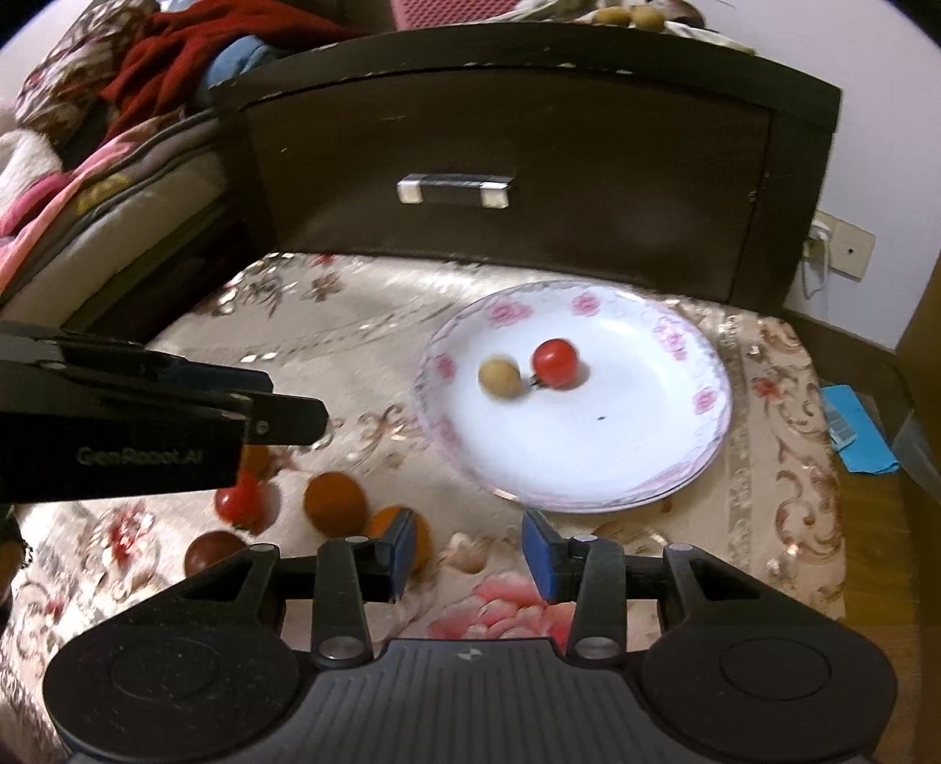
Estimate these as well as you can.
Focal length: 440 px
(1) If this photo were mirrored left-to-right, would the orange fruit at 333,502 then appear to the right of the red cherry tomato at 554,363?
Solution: yes
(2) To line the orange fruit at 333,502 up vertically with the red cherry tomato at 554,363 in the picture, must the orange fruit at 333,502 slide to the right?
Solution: yes
